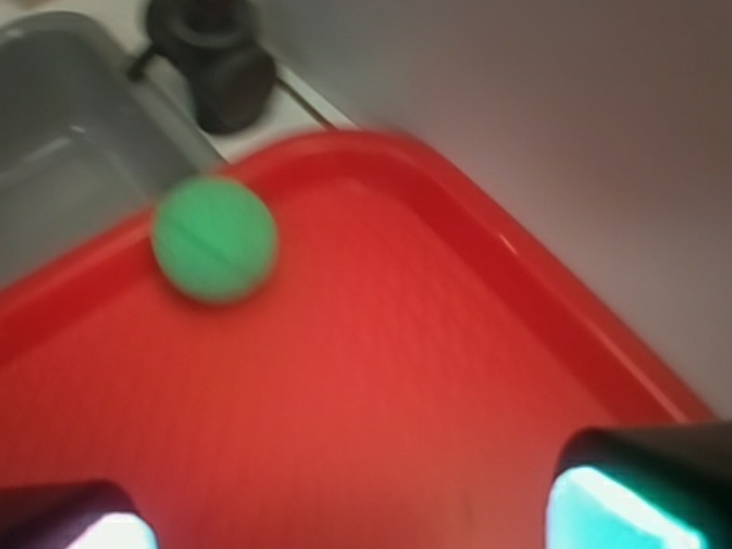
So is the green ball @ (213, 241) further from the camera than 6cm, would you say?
yes
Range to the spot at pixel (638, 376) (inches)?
6.5in
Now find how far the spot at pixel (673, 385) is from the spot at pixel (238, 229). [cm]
14.7cm
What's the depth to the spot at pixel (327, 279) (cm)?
18.7cm
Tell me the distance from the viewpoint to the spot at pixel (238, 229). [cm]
16.0cm
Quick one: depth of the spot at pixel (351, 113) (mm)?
239mm
